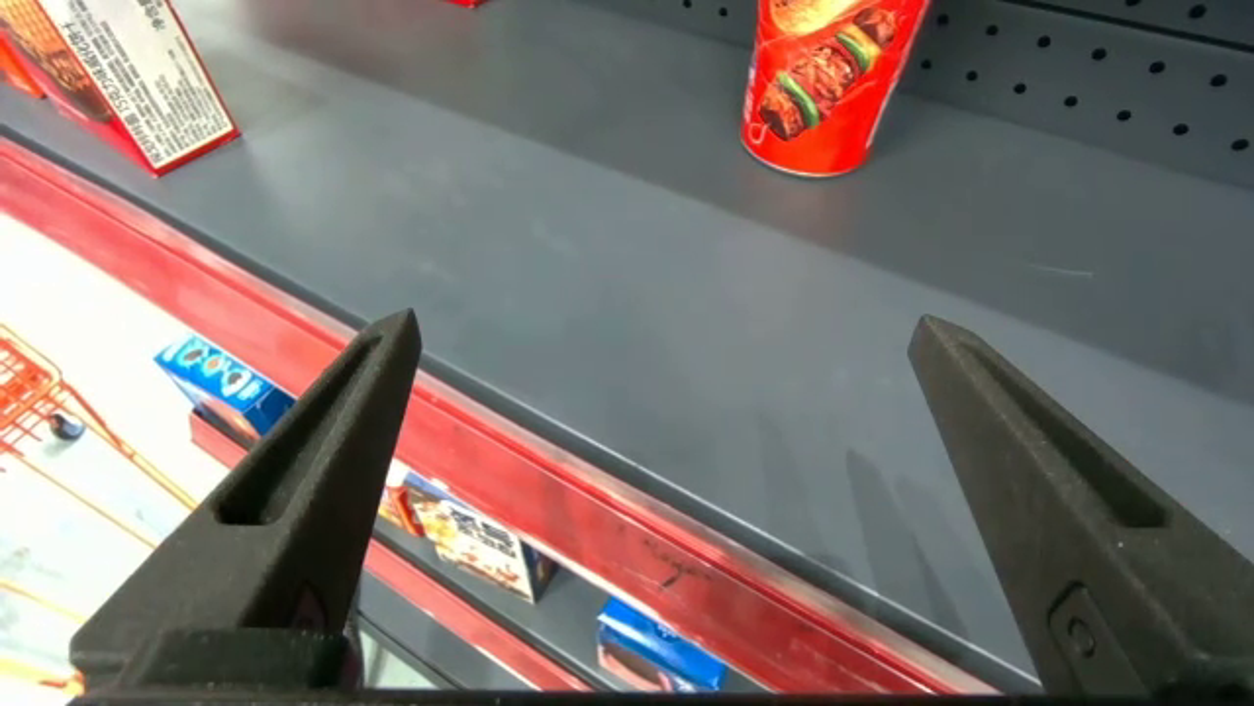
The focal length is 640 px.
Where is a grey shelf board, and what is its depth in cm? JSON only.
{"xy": [484, 173], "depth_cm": 33.1}
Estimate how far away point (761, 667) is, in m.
0.229
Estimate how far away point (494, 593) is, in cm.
65.1
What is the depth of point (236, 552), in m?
0.071
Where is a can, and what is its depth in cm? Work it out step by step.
Location: (833, 42)
Endpoints: (748, 71), (890, 92)
Size in pixels = sqrt((890 - 748)**2 + (92 - 71)**2) = 144 px
Actual size ~ 6.9 cm
Distance = focal length * actual size / size in pixels = 640 * 6.9 / 144 = 30.7 cm
